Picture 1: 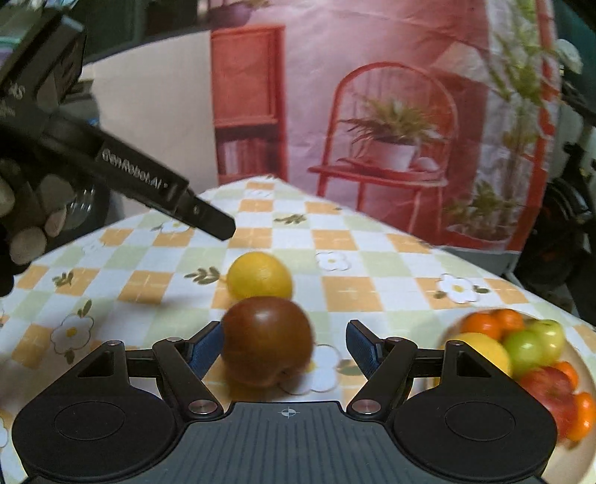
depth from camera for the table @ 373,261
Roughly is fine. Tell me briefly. Around 327 mm.
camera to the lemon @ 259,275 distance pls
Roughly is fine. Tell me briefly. Roughly 222 mm from the viewpoint.
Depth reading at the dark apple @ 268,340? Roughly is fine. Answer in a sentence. It's roughly 162 mm from the lens.
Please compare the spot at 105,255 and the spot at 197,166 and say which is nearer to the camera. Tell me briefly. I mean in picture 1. The spot at 105,255.
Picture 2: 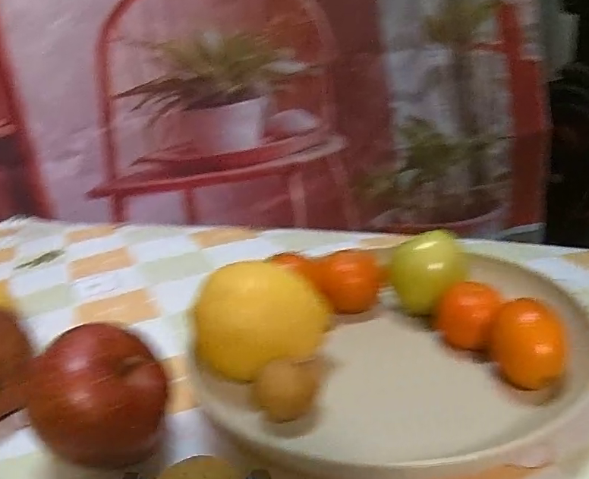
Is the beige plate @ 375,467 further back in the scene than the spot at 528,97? No
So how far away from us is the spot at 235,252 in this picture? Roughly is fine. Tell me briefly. 457 mm from the camera.
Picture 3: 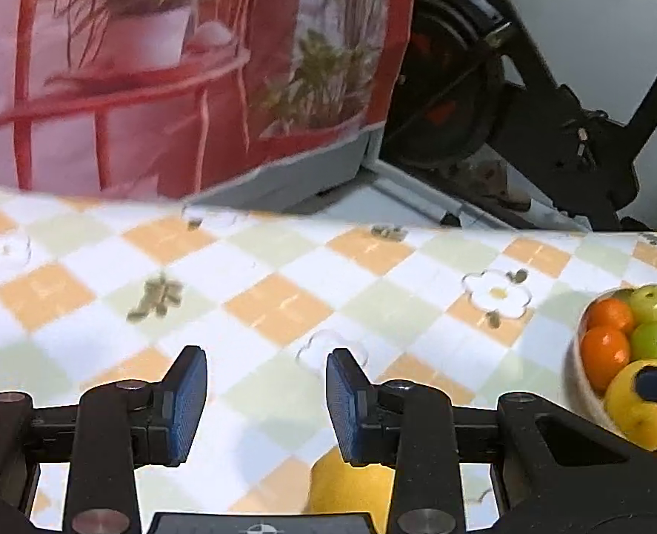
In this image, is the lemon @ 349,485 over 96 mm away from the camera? Yes
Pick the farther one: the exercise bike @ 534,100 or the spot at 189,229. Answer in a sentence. The exercise bike @ 534,100 lies farther out.
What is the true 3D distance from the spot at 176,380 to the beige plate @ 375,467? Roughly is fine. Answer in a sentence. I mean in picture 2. It comes to 141 mm.
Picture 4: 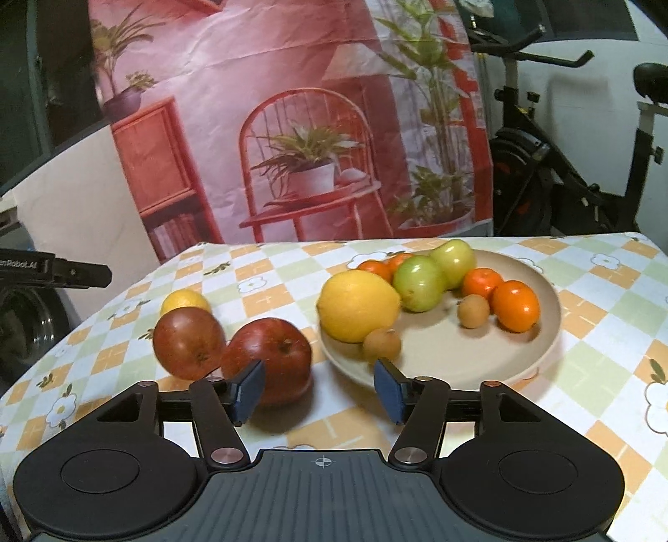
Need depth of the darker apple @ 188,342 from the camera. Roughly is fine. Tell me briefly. Approximately 234 mm.
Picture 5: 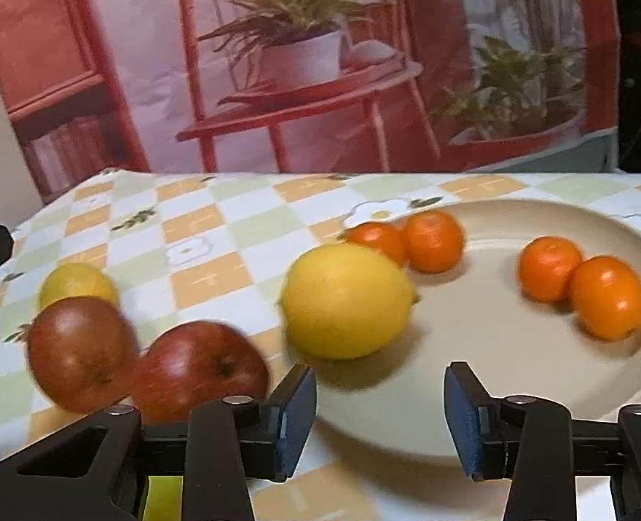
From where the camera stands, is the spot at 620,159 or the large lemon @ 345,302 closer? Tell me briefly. Going with the large lemon @ 345,302.
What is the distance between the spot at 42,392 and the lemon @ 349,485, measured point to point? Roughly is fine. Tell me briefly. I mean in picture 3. Around 181 mm, point to point.
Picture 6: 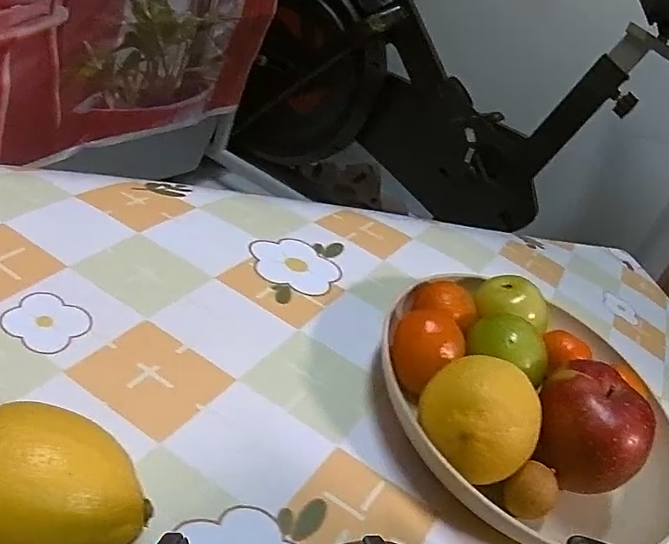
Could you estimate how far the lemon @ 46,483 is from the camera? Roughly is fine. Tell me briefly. Roughly 159 mm.
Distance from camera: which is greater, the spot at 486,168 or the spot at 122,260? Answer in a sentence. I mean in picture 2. The spot at 486,168 lies farther out.
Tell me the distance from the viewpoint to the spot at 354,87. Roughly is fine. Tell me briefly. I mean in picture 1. Roughly 650 mm.
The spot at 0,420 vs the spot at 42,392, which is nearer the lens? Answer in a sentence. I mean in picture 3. Pretty sure it's the spot at 0,420.
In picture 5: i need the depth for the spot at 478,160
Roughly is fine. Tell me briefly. Roughly 1100 mm from the viewpoint.
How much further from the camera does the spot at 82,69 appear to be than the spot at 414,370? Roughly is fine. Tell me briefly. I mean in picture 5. Approximately 558 mm.
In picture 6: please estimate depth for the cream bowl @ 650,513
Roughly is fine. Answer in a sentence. Its depth is about 292 mm.
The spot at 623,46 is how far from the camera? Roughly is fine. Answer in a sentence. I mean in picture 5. The camera is 1107 mm from the spot at 623,46.
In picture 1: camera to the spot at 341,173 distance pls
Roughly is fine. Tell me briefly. Roughly 802 mm from the viewpoint.
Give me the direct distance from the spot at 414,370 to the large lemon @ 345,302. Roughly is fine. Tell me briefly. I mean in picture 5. Looks like 48 mm.
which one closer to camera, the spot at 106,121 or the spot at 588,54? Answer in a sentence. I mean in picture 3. The spot at 106,121 is nearer.
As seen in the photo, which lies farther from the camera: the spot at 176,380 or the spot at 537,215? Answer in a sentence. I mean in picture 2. The spot at 537,215 is the more distant one.
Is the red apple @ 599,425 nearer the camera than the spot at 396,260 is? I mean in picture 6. Yes
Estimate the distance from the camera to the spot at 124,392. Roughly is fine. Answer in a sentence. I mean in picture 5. It's 277 mm away.
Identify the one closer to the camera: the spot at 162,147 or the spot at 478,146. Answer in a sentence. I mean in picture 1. The spot at 478,146 is the nearer one.
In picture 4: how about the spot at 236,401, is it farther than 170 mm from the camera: No
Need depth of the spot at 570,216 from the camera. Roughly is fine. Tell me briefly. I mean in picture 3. Looks like 1468 mm.
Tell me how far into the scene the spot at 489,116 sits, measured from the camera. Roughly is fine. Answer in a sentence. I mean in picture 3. The spot at 489,116 sits about 1312 mm away.
